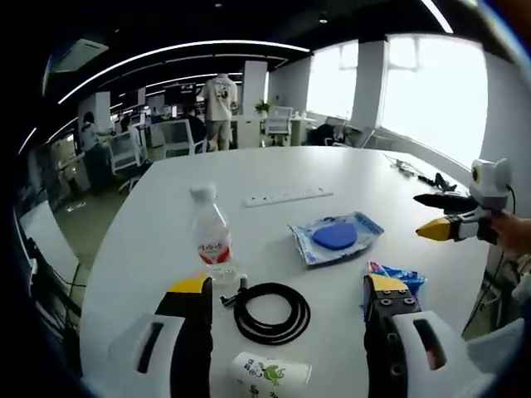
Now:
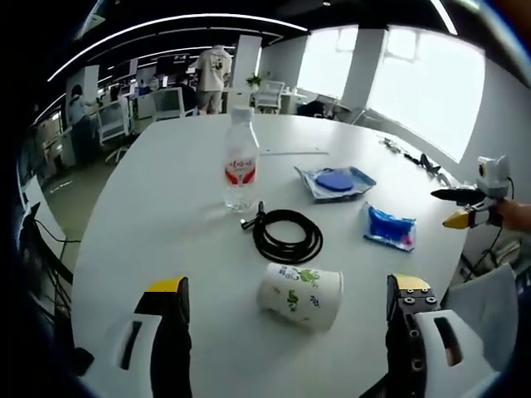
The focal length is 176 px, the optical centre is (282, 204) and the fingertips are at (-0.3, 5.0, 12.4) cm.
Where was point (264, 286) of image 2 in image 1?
[229, 376]
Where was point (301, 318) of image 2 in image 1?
out of view
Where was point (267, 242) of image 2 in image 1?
[246, 322]
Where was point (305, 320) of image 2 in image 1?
out of view
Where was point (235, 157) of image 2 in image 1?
[202, 240]
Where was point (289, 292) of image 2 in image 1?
[251, 386]
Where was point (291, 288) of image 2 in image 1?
[253, 383]
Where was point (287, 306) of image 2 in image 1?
[250, 394]
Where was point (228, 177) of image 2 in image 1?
[202, 257]
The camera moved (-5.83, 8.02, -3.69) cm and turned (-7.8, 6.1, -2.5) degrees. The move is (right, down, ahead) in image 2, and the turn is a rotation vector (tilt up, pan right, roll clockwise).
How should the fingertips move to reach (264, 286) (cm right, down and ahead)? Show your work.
In image 1: (229, 376)
Lens distortion: too large to triangulate
Depth by eye ≈ 16.5 cm
Right of the camera ≈ -1.9 cm
Down from the camera ≈ 8.4 cm
Offset = (right, down, depth) − fingertips = (-1.9, 8.4, 16.5) − (-0.3, 5.0, 12.4) = (-1.6, 3.4, 4.1) cm
Between the fingers? no
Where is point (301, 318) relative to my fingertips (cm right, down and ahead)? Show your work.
In image 1: out of view, so can't triangulate
Depth by eye ≈ 15.0 cm
Right of the camera ≈ 1.9 cm
Down from the camera ≈ 11.6 cm
Offset = (right, down, depth) − fingertips = (1.9, 11.6, 15.0) − (-0.3, 5.0, 12.4) = (2.2, 6.6, 2.6) cm
Between the fingers? no
